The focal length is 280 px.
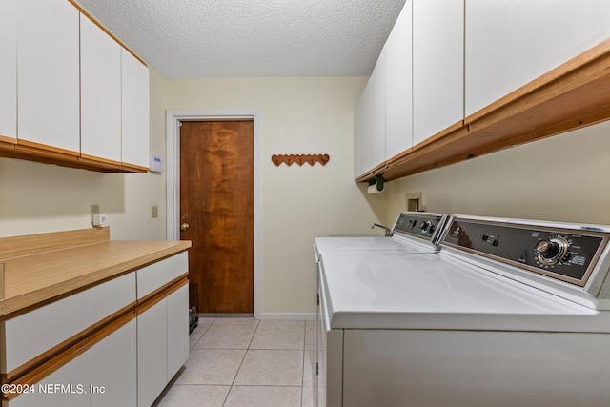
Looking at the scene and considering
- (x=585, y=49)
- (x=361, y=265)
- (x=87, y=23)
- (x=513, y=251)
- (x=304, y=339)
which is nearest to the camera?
(x=585, y=49)

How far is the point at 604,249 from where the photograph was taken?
22.1 inches

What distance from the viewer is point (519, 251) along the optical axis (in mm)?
782

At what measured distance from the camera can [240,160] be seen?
288 centimetres

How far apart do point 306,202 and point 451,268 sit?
1.94m

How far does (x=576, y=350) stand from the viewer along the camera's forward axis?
0.54 m

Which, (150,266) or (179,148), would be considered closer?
(150,266)

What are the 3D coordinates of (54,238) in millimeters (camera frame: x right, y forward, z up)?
(-1400, 1558, -197)

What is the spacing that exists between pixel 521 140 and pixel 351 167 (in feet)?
6.01

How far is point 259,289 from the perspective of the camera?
2.81 m

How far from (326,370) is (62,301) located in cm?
93

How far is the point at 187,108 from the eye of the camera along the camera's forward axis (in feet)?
9.27

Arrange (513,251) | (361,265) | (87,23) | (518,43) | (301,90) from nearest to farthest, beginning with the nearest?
(518,43) < (513,251) < (361,265) < (87,23) < (301,90)

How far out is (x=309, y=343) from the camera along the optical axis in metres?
2.28

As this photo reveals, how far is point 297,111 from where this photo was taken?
2.79m

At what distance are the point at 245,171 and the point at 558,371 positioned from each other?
2.67m

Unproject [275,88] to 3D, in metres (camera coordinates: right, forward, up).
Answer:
(-0.29, 2.80, 1.16)

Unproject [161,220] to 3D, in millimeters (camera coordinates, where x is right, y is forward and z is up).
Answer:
(-1433, 2781, -171)

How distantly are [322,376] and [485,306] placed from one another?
50 centimetres

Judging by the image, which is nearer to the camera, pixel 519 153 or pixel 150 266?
pixel 519 153

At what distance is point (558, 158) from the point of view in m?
0.88

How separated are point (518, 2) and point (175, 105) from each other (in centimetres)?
289

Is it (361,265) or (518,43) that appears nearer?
(518,43)
